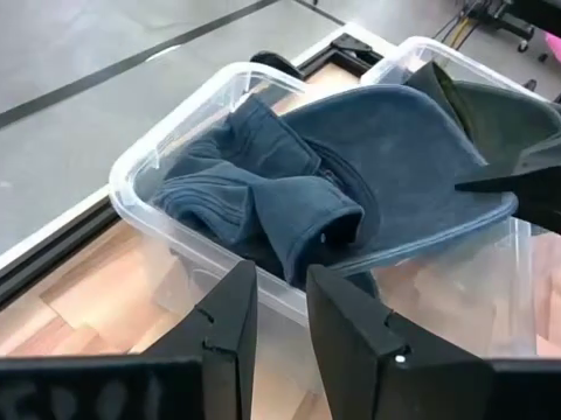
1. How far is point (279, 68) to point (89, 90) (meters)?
Approximately 1.574 m.
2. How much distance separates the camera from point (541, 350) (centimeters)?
Approximately 40.8 cm.
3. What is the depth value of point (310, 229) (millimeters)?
Approximately 210 mm.
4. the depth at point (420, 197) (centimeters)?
Approximately 25.5 cm.
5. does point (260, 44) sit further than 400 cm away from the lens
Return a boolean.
False
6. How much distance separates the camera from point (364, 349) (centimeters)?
Approximately 6.7 cm.
